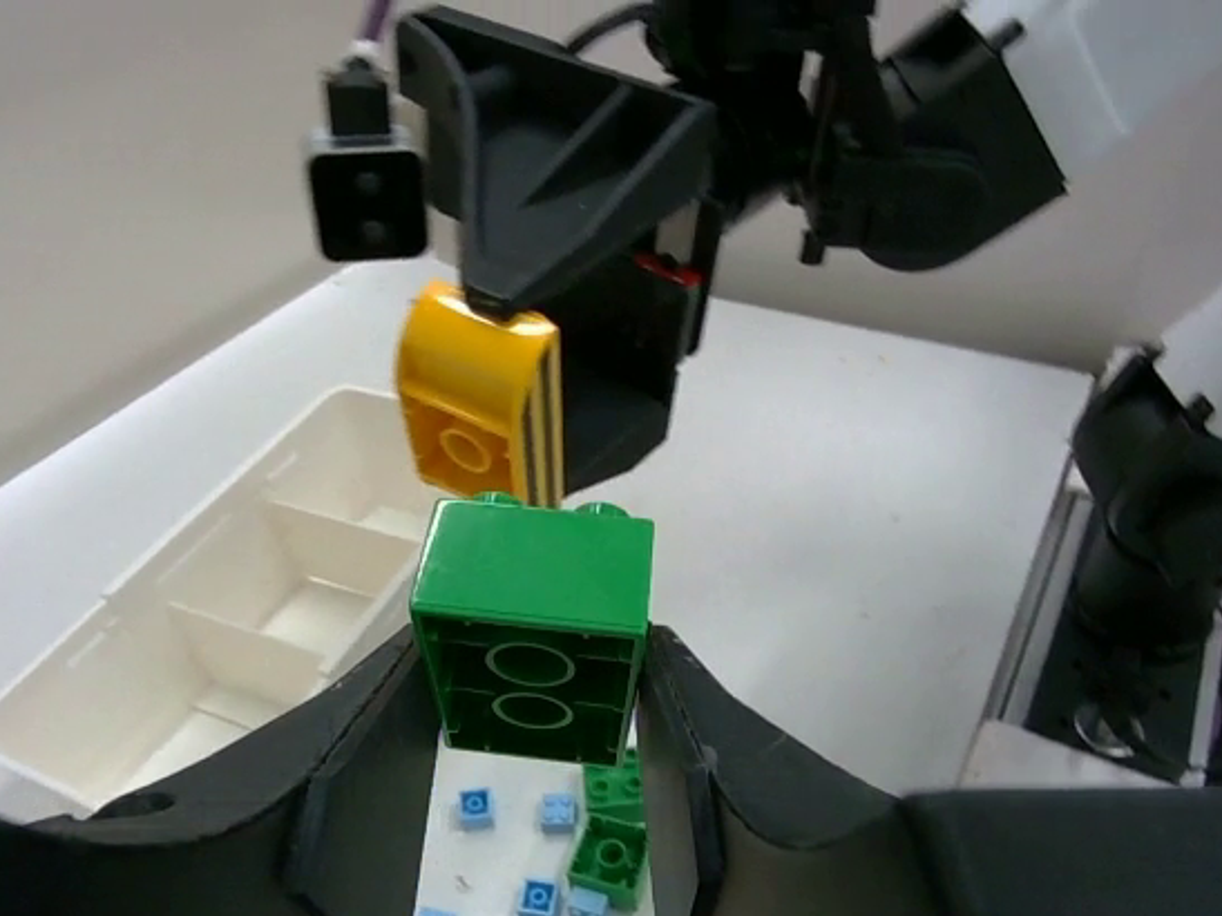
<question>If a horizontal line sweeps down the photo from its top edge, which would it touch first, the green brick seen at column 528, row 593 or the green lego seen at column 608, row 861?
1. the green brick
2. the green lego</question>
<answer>1. the green brick</answer>
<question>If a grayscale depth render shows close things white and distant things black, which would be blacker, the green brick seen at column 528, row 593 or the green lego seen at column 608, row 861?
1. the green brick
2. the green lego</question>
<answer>2. the green lego</answer>
